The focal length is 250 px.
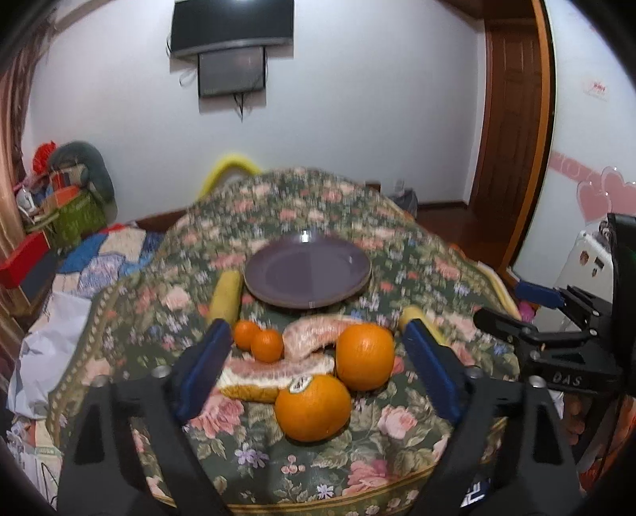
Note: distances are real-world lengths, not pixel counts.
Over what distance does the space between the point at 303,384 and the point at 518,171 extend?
2.22m

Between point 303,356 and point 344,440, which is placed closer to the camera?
point 344,440

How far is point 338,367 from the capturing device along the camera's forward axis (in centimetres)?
20.4

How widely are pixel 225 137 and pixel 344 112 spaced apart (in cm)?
78.4

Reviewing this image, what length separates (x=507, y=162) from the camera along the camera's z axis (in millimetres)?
1503

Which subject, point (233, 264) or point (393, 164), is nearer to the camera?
point (233, 264)

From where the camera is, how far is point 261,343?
0.23 meters

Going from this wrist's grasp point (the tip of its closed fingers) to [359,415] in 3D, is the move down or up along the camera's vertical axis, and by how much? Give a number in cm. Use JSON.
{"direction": "down", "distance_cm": 11.0}

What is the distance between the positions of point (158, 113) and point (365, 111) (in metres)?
1.35

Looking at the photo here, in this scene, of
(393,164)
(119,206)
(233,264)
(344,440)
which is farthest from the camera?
(393,164)

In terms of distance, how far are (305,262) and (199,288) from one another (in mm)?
174

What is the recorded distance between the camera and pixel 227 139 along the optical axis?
1.31 metres

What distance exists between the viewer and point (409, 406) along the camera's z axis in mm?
186

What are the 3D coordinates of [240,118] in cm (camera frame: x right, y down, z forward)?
(-47.6, -83.7, 125.6)

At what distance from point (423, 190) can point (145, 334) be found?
7.143 ft

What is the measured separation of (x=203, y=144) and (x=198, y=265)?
4.071ft

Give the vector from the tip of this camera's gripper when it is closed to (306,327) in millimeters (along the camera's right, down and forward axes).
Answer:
(-14, 46, 137)

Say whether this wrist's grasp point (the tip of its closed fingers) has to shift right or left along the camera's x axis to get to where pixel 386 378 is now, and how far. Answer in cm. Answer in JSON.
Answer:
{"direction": "right", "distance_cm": 6.2}

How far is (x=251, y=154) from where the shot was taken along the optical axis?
140.5 centimetres

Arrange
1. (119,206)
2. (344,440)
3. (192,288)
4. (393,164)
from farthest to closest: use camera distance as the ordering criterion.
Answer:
1. (393,164)
2. (119,206)
3. (192,288)
4. (344,440)

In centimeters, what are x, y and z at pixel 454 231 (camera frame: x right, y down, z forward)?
(113.6, -21.1, 182.7)

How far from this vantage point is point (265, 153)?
1.43 metres

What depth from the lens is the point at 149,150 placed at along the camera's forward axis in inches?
45.21

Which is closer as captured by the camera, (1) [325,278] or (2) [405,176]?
(1) [325,278]

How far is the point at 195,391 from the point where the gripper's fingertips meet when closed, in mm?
77

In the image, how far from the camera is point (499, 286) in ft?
1.28

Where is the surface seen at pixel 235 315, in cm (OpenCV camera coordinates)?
(-10.1, 7.1, 27.7)
